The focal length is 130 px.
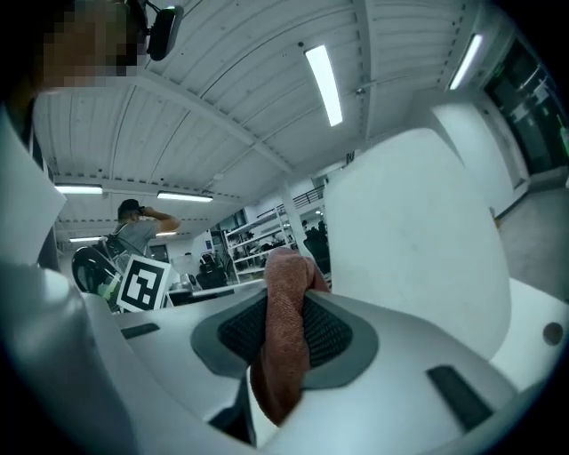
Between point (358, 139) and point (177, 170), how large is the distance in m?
3.995

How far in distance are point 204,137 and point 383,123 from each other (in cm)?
367.5

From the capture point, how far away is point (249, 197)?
4.023m

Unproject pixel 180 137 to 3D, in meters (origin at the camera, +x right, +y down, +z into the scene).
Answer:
(-1.548, -1.274, 1.461)

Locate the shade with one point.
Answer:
(418,239)

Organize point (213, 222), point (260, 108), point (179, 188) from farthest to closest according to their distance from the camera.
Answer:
point (213, 222)
point (179, 188)
point (260, 108)

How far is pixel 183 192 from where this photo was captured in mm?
2620

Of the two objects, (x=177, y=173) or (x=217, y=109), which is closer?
(x=217, y=109)

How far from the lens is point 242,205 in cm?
426.7

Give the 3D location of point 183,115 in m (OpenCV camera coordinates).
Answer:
(-1.307, -1.401, 1.181)

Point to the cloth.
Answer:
(287, 338)

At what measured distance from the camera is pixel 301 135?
7.689 feet

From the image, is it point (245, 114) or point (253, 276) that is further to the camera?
point (253, 276)

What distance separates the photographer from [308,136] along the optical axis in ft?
7.918

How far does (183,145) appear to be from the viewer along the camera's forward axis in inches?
63.79

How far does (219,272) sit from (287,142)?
284.7 centimetres

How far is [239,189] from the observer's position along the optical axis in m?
3.717

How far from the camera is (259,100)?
141.5 cm

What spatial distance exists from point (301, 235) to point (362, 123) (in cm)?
296.2
